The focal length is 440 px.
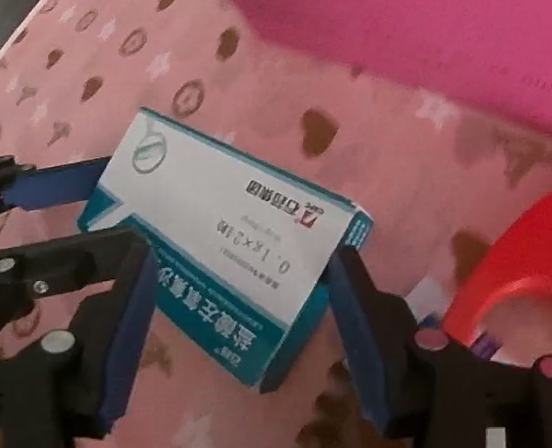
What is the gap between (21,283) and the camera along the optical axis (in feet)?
0.401

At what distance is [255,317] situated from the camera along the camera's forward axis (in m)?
0.133

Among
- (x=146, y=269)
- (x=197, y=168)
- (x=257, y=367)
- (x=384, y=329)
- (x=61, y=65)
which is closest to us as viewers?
(x=384, y=329)

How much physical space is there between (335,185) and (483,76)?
6.6cm

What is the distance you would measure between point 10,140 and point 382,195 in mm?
266

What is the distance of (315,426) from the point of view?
0.442 ft

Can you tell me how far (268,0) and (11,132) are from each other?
9.00 inches

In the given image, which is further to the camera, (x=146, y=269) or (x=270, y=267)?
(x=270, y=267)

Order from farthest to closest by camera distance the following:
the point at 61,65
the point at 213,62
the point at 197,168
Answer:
the point at 61,65 → the point at 213,62 → the point at 197,168

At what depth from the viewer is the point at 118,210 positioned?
0.559ft

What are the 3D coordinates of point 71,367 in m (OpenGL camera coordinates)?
(-0.037, -0.028, -0.073)

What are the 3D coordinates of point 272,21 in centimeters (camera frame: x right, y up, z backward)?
(-0.1, 8.8, -17.8)

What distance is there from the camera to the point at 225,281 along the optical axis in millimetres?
139

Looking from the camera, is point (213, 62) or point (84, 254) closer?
point (84, 254)

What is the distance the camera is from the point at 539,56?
0.097 metres

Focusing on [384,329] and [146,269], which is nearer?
[384,329]

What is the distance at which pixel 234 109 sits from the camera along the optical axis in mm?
196

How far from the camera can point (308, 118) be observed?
178 mm

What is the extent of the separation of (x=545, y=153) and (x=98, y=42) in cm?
28.0

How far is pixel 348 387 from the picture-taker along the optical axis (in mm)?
136

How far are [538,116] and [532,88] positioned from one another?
0.016 m

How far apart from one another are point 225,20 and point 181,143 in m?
0.101

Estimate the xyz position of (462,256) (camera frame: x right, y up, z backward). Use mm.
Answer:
(61, -12, -134)
